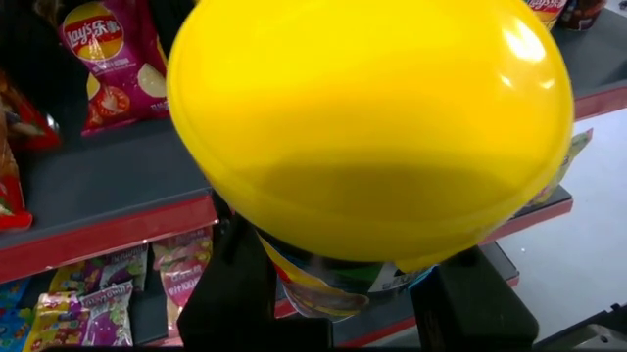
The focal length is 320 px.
- point 597,298 range from camera: 121.4 centimetres.
- point 556,248 z-depth: 131.8 centimetres.
- point 139,155 camera distance: 44.0 centimetres.
- point 41,251 vs point 74,91 nearer camera: Point 41,251.
